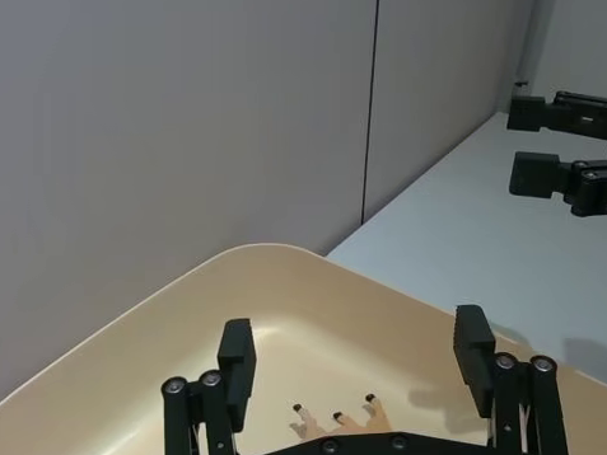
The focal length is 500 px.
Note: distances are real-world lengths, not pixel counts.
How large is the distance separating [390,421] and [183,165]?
220 millimetres

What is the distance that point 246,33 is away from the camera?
11.99 inches

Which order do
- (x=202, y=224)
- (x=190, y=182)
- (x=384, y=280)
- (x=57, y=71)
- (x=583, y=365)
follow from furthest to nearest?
(x=384, y=280) → (x=583, y=365) → (x=202, y=224) → (x=190, y=182) → (x=57, y=71)

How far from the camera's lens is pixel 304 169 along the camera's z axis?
0.42m

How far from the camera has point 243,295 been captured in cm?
38.8

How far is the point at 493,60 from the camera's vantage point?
0.75 meters

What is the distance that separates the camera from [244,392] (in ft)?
0.52

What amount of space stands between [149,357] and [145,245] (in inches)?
3.01

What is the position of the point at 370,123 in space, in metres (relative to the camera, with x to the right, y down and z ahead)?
(0.066, -0.101, 0.486)

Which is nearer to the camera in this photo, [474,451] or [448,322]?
[474,451]

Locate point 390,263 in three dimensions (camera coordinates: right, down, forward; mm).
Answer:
(87, 36, 500)

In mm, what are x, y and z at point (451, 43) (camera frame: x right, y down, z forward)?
(174, -217, 580)

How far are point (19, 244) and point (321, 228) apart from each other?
0.941 ft

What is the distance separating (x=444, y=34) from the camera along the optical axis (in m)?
0.55

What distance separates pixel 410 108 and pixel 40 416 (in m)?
0.45

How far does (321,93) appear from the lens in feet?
1.30

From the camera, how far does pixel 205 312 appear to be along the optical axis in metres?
0.36

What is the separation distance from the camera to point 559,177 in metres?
0.22

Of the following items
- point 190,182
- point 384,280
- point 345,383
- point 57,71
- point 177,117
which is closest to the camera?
point 57,71

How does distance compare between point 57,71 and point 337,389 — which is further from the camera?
point 337,389

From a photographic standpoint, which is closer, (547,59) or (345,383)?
(345,383)

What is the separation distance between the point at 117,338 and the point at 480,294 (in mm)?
325

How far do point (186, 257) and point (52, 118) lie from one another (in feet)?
0.44
